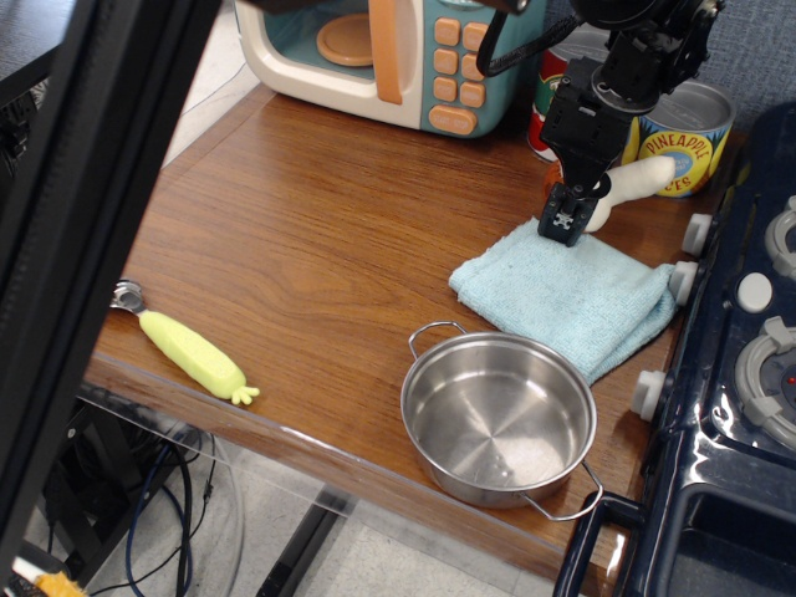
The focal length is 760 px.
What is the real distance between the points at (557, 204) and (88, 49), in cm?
35.6
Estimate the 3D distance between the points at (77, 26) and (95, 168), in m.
0.028
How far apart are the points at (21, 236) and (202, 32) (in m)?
0.056
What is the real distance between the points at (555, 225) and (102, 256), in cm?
37.2
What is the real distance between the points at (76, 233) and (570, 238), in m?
0.377
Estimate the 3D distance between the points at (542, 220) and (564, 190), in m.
0.027
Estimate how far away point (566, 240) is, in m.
0.497
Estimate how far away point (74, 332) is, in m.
0.165
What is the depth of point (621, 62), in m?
0.415
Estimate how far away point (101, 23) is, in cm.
14.5
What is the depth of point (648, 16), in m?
0.320
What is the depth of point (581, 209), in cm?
46.1
